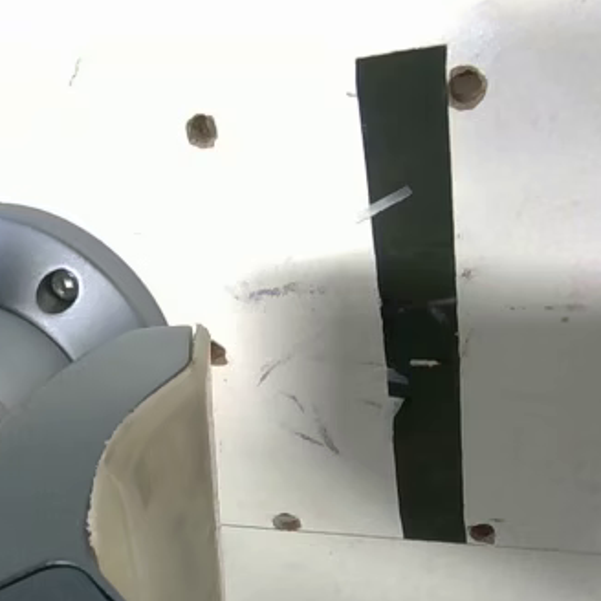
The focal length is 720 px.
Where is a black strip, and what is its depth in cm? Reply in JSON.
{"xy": [400, 85], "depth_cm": 16.4}
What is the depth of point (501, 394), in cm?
20.0
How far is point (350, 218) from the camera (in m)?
0.186
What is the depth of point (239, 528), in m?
0.264
